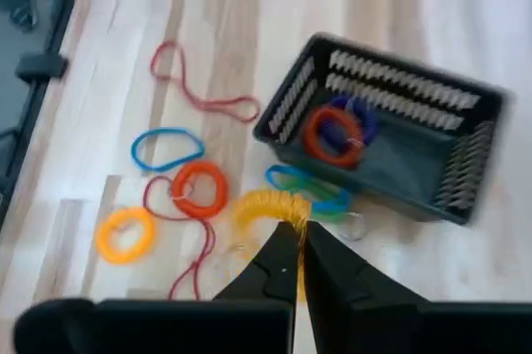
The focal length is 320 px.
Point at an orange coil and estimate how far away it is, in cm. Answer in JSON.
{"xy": [326, 113], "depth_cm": 27.2}
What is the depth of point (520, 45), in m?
0.29
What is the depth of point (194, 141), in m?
0.31
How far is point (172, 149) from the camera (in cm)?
30.6
